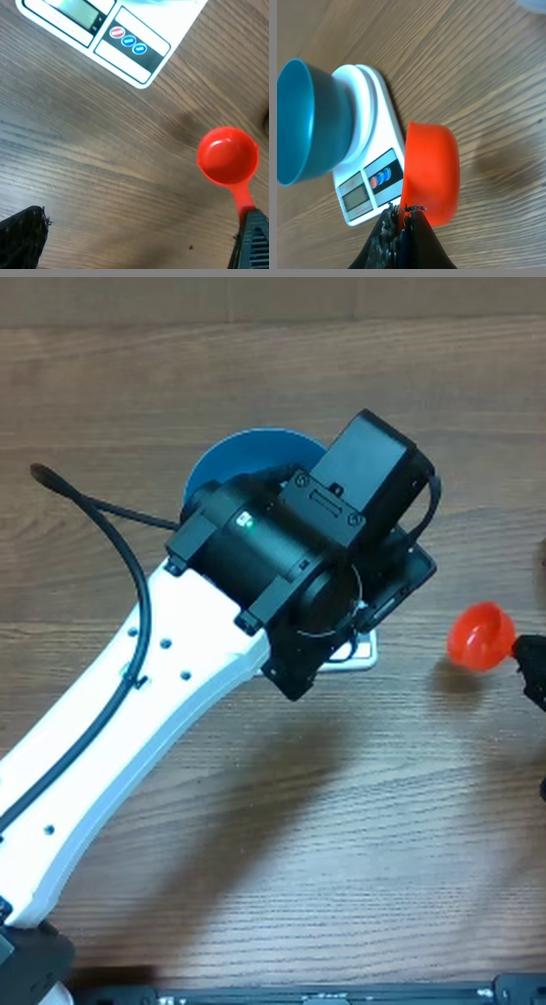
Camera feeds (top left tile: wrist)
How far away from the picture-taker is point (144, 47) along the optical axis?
0.266 m

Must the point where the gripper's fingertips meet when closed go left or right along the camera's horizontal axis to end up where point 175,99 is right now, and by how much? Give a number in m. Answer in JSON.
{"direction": "right", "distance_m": 0.044}

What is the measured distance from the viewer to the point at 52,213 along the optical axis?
34.2 centimetres

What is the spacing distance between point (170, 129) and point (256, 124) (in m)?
0.148

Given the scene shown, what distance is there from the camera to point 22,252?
8.8 centimetres

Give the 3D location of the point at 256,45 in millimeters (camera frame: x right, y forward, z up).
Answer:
(168, 317, 124)

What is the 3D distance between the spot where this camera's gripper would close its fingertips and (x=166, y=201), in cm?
30.3

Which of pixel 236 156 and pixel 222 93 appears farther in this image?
pixel 222 93

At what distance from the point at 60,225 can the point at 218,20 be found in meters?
0.346

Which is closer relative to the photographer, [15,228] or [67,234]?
[15,228]

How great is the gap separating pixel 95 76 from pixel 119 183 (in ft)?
0.497

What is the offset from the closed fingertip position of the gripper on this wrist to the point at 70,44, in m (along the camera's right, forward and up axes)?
(-0.075, 0.161, 0.125)

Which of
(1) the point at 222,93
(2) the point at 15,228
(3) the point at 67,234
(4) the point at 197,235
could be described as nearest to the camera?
(2) the point at 15,228

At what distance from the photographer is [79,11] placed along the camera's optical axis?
0.241 meters

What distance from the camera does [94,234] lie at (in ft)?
1.225

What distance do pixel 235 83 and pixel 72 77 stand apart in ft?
0.718

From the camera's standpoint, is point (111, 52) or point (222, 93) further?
point (222, 93)

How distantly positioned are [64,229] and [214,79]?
0.297 meters

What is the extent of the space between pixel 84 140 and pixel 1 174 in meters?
0.102

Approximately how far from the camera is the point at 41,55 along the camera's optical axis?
0.266 m

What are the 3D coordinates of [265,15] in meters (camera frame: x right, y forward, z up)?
(0.173, 0.303, 0.159)

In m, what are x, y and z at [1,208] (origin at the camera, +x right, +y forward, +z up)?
(-0.163, 0.321, -0.091)

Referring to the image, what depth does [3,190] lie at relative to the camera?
31.4cm

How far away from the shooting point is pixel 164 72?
303 mm

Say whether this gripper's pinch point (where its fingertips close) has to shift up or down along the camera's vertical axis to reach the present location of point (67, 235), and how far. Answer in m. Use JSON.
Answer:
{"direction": "down", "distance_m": 0.112}

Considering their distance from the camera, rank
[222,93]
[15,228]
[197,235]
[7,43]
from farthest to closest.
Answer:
[197,235] > [222,93] > [7,43] > [15,228]

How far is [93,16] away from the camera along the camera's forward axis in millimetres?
245
